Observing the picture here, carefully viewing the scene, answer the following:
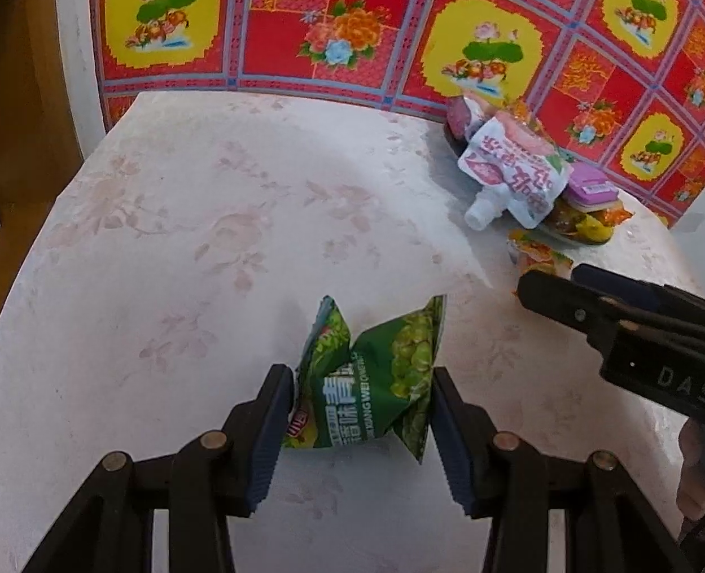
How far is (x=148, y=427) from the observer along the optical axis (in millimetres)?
107

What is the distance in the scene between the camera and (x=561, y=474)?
6.4 centimetres

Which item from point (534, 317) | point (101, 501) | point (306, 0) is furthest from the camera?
point (306, 0)

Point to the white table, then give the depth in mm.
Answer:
(189,250), 157 mm

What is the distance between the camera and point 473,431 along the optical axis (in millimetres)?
81

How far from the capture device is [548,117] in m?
0.30

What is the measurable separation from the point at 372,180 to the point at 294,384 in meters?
0.15

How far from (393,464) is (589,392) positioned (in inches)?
5.00

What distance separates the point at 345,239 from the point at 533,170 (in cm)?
13.0

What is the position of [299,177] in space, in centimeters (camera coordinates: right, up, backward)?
(-3.3, 6.7, -20.4)

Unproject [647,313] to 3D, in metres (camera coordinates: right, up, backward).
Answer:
(0.109, -0.010, -0.093)

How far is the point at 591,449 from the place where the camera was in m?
0.14

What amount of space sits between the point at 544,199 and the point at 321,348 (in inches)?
6.79

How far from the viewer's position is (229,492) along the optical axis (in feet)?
0.21

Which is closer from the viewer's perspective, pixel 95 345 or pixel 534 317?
pixel 95 345

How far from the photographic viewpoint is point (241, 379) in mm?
128

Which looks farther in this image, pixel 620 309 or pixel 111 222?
pixel 111 222

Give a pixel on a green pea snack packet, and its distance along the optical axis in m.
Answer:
(370, 385), 0.104 m

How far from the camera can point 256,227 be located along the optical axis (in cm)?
17.4
